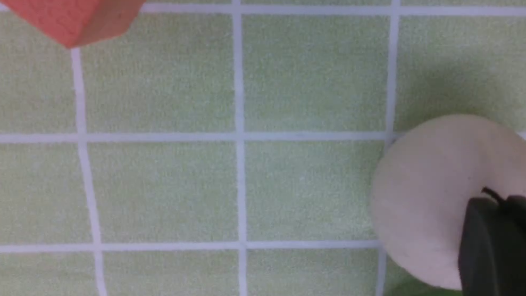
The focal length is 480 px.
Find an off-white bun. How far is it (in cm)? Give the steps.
Pixel: (460, 155)
Edge pixels: (387, 252), (516, 133)
Size in the image = sqrt((516 - 387)^2 + (252 - 133)^2) = 176 px
Actual size ≈ 4.7 cm
Depth = focal length * actual size / size in the image = 480 * 4.7 / 176 = 12.8 cm
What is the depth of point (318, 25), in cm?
14.3
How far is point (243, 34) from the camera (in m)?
0.14
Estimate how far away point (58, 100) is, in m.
0.14
